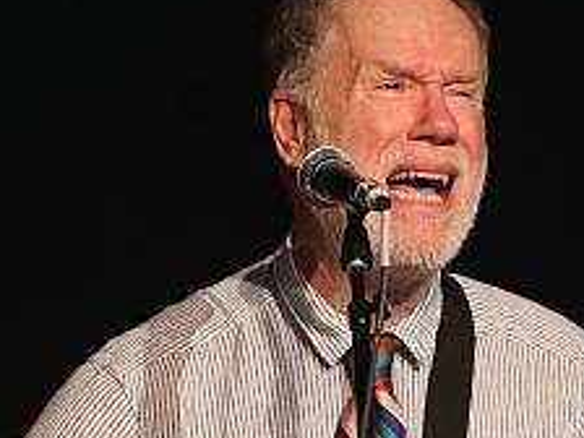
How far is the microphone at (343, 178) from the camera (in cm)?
589.8
